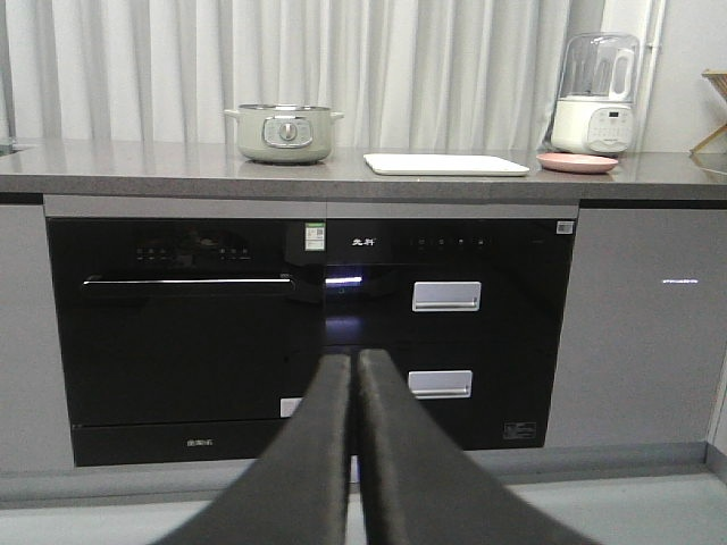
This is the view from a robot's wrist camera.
How long would a straight line from point (592, 311) to point (350, 387) be (feet)? Answer in a sentence. I get 5 ft.
Need depth of point (445, 91) from the camera. Report lengths in feet. Answer in a sentence. It's about 6 ft away.
does point (191, 114) sit closer to the lens than point (686, 211) does No.
Distance between point (191, 114) and point (668, 256) please
Report lengths in feet. Answer in a sentence. The distance is about 5 ft.
